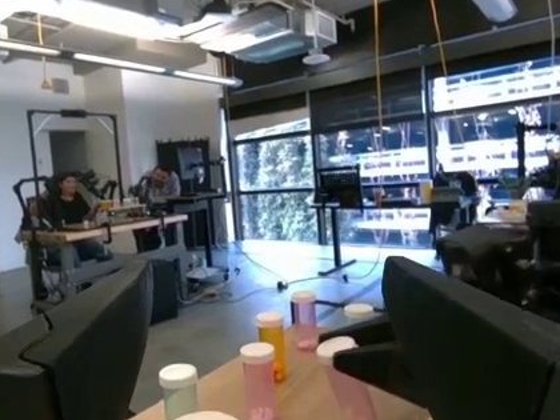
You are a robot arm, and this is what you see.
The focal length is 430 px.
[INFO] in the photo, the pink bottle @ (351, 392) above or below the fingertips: below
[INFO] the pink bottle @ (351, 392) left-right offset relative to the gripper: right by 0.079 m
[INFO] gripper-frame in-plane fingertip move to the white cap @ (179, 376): left by 0.044 m; down by 0.161 m
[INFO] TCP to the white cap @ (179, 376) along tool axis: 0.145 m
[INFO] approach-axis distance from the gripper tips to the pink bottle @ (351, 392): 0.148 m
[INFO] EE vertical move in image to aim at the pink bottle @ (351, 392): down
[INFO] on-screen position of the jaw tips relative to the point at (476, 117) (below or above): below
